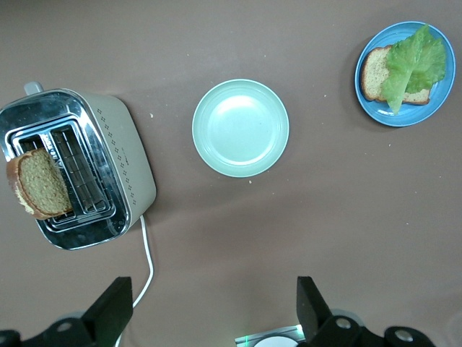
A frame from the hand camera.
Is the separation between the toaster bread near (36, 181) and the tool tip below 20cm?
A: No
B: Yes
A
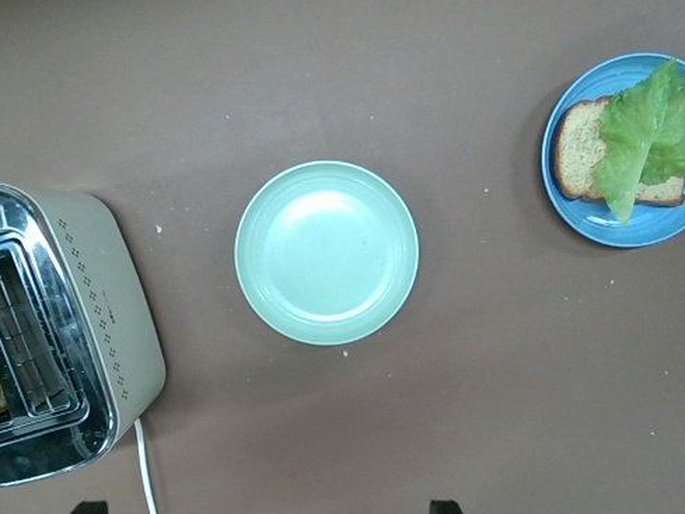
Is the separation between the toaster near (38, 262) and the tool tip below 60cm?
A: No
B: Yes
B
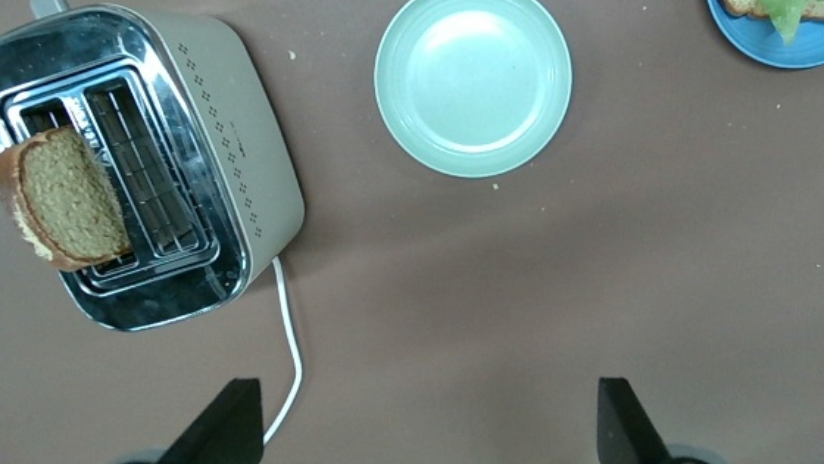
Is the separation between the toaster bread near (56, 190) and the tool tip below 70cm?
A: No
B: Yes
B
